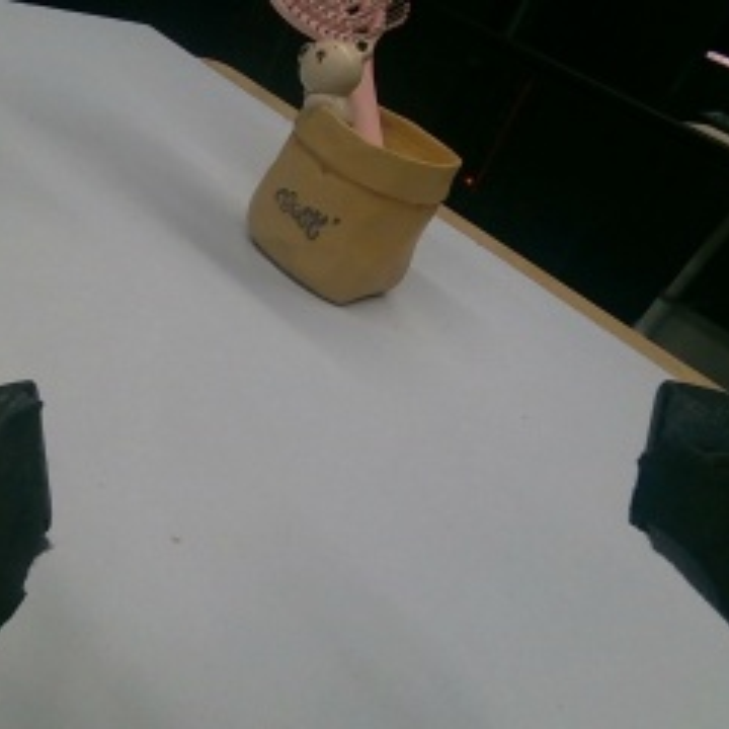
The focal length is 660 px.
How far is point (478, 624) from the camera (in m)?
0.193
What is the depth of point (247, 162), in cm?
43.5
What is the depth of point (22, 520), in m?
0.082
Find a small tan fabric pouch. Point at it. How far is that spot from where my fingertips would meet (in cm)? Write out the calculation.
Where the fingertips would meet: at (339, 402), depth ≈ 11.2 cm
Small tan fabric pouch: at (347, 195), depth ≈ 29.0 cm
Forward = object depth - fingertip depth = 29.0 - 11.2 = 17.8 cm
Right of the fingertips ≈ 1.8 cm
Down from the fingertips ≈ -8.0 cm
Distance = √(forward² + right² + down²) = √(17.8² + 1.8² + (-8.0)²) = 19.6 cm
